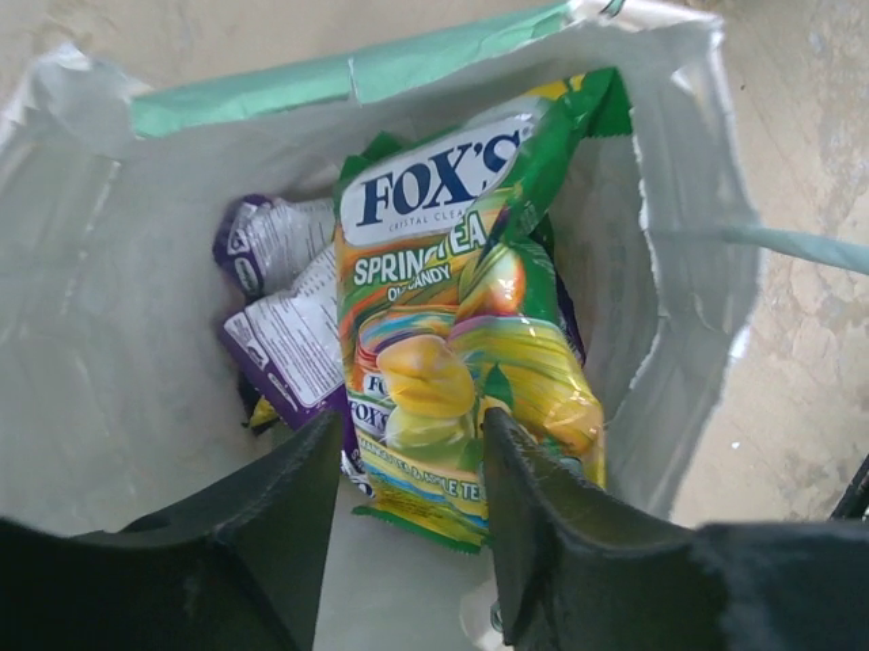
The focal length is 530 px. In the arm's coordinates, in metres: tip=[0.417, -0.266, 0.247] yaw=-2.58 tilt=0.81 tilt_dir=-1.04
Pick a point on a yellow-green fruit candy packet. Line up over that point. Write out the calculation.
Yellow-green fruit candy packet: at (451, 332)
Spot straight below the gripper: (413, 399)
Gap right in the picture: about 0.013 m
Gap up in the picture: about 0.024 m
Picture right, in the arm's axes = (cos(yaw), sin(yaw)) = (cos(-2.58), sin(-2.58)) = (-0.846, -0.533)
Picture up, in the arm's axes = (-sin(yaw), cos(yaw)) = (0.533, -0.846)
Move = gap right * picture right + gap up * picture up = 0.013 * (-0.846, -0.533) + 0.024 * (0.533, -0.846) = (0.002, -0.027) m
Target = tip + move = (0.417, -0.266) + (0.002, -0.027) = (0.419, -0.293) m
Length of the move = sqrt(0.002^2 + (-0.027)^2) = 0.027 m
Lined up already (within 0.02 m)? 0.027 >= 0.02, so no
